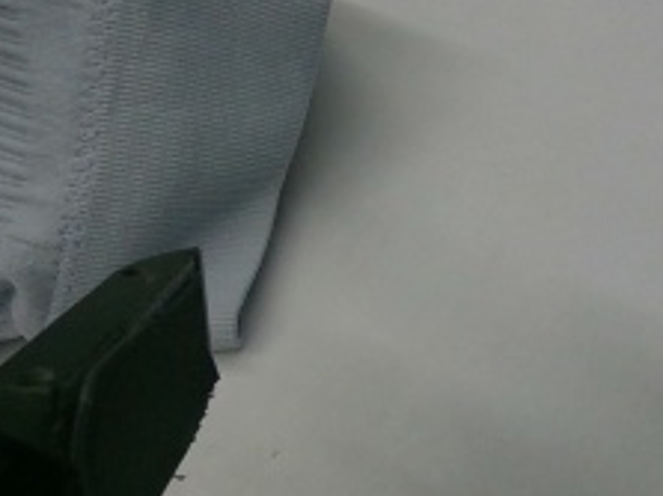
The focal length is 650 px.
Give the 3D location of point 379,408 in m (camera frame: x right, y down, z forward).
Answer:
(0.012, 0.040, 0.160)

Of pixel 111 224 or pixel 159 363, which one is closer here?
pixel 159 363

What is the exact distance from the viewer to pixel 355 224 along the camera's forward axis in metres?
0.20

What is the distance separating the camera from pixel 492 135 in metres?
0.21

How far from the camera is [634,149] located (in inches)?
7.45

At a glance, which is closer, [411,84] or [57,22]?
[57,22]

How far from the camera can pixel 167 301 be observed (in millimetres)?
82

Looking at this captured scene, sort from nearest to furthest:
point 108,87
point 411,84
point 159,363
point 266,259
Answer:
point 159,363, point 108,87, point 266,259, point 411,84

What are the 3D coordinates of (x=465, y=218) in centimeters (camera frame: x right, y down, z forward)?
(4.0, -0.9, 18.9)

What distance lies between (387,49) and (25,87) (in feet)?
0.42

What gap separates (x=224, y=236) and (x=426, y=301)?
0.196 feet

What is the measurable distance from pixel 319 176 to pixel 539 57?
0.300 feet

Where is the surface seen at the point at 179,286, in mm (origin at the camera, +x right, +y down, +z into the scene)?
(-19, 5, 85)

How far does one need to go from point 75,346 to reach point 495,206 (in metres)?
0.14

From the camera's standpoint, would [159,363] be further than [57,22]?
No

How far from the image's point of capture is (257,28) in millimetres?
172

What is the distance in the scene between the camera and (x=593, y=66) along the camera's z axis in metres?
0.22

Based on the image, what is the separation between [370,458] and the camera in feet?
0.50

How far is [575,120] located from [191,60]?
119 millimetres

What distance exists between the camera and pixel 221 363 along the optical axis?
0.18 m

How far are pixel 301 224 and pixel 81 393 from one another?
139 mm

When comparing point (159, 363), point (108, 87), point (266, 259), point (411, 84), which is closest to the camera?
point (159, 363)

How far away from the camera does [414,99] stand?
0.743ft
